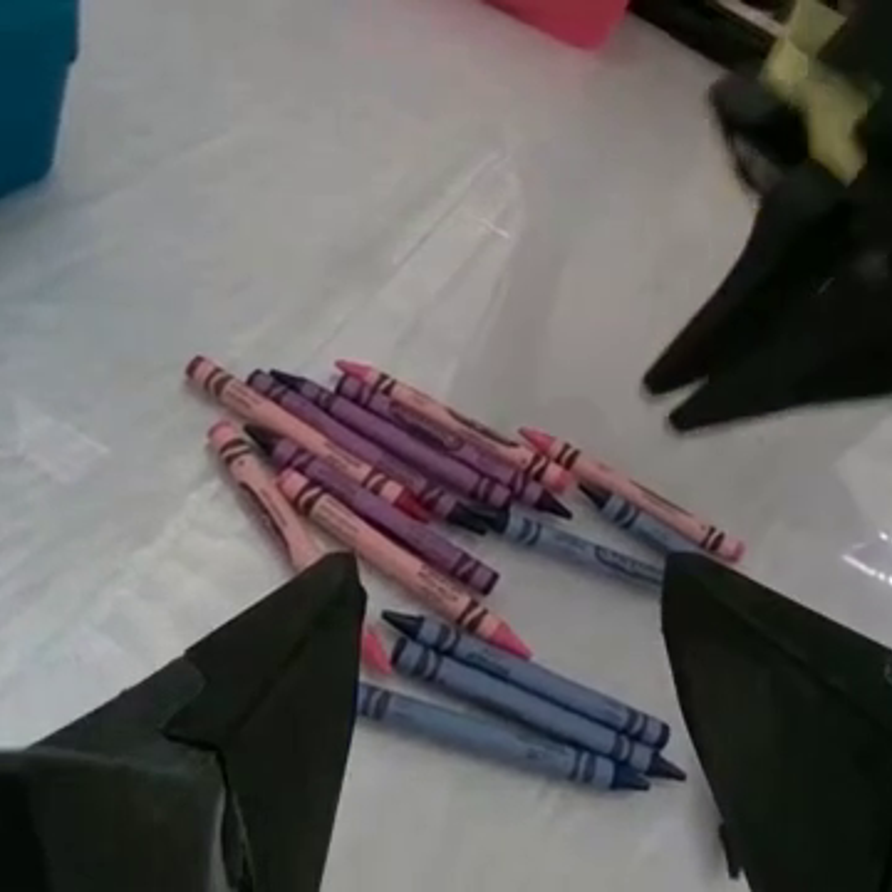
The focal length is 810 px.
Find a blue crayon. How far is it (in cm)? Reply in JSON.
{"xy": [434, 633], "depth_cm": 22.1}
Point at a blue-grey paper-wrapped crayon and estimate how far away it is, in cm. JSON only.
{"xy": [511, 702], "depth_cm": 21.9}
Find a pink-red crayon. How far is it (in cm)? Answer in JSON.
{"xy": [642, 496], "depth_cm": 28.8}
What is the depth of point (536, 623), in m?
0.25
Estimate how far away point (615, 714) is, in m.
0.23
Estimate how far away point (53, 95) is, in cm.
27.1
